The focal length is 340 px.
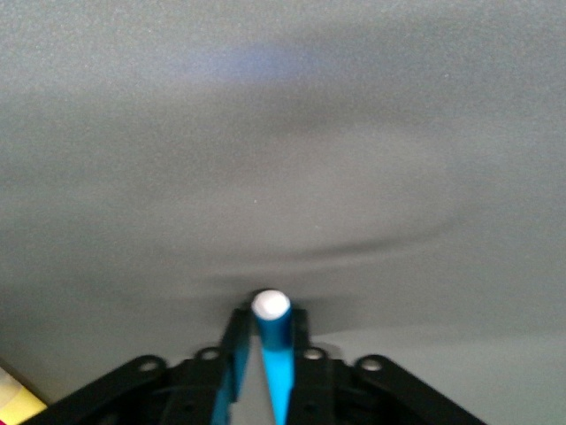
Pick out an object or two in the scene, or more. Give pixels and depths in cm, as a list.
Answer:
- marker (276,359): 15.2 cm

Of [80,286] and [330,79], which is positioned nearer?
[330,79]

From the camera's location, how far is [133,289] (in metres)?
0.146

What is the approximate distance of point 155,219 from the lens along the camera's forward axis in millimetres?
130

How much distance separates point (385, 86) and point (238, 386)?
0.390 feet

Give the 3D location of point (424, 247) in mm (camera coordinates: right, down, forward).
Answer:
(56, 14, 137)

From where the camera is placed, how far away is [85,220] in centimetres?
13.0

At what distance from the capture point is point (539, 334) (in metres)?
0.162

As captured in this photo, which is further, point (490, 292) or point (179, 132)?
point (490, 292)

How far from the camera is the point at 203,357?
4.61 inches

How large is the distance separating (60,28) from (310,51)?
7.4 cm

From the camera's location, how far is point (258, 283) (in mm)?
145

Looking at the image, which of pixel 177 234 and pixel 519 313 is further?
pixel 519 313

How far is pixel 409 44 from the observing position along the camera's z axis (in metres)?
0.102

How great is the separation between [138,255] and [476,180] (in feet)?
0.435

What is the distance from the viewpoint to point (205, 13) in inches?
3.84

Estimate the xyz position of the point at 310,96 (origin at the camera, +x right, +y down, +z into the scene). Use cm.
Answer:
(0.8, -3.7, 10.9)

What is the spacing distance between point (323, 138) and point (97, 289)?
0.114m
